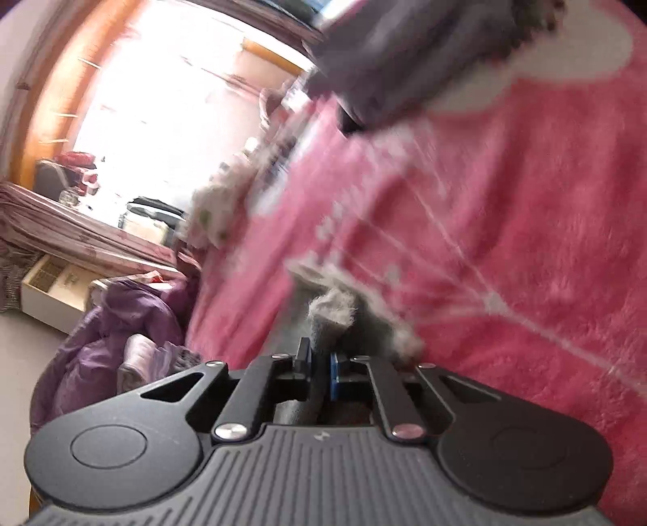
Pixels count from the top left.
Query: What's the camera's distance to the point at (x=78, y=162)?
Options: 1.941m | 1.253m
Result: 1.941m
Query: The point at (x=392, y=137) — depth?
Options: 0.364m | 0.215m | 1.043m | 0.616m
Result: 0.215m
Query: Need the farther of the point at (x=541, y=254) and the point at (x=351, y=107) from the camera.
Options: the point at (x=351, y=107) | the point at (x=541, y=254)
Result: the point at (x=351, y=107)
